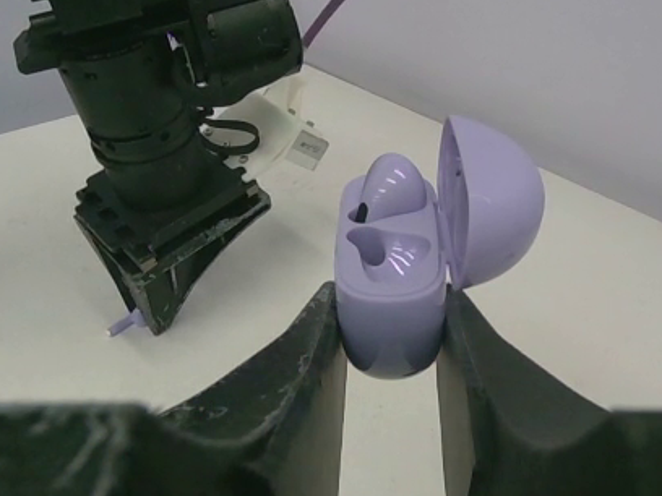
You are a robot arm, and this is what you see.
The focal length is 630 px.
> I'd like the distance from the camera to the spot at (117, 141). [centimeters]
about 34.2cm
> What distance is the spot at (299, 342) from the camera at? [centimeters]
about 10.8cm
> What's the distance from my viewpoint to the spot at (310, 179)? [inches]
about 24.8in
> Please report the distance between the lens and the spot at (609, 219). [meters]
about 0.595m
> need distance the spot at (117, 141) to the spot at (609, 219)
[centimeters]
about 46.1cm
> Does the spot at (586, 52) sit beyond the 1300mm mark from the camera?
no
